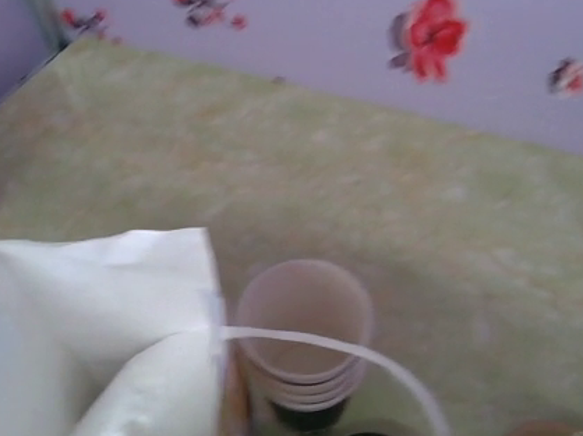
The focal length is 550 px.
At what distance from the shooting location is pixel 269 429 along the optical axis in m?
0.461

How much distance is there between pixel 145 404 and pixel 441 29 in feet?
1.739

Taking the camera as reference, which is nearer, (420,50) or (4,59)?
(420,50)

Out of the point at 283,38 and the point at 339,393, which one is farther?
the point at 283,38

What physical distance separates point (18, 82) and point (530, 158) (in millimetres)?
773

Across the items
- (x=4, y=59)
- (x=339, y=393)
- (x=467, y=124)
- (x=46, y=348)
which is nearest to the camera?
(x=46, y=348)

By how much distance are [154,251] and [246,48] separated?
0.573 m

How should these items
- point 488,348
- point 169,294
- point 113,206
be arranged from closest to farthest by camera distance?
point 169,294 → point 488,348 → point 113,206

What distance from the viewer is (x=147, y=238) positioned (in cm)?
26.2

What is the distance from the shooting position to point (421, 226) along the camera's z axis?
60.1 cm

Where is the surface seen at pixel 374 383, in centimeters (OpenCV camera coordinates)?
(7.5, 15.1, 48.6)

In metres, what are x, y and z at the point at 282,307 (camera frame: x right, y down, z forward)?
(-0.007, 0.066, 0.396)

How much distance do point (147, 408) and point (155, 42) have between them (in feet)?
2.255

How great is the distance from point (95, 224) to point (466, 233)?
1.374 feet

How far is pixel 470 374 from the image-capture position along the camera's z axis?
0.488 meters

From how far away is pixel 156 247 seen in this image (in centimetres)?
25.8

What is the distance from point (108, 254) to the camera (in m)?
0.260

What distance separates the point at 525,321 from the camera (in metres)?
0.519

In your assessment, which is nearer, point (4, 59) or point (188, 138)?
point (188, 138)

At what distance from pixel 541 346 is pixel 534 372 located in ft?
0.097

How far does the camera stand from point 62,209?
2.113 ft

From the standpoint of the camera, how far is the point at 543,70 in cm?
61.0

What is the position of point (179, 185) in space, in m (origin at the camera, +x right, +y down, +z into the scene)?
(-0.136, -0.038, 0.660)
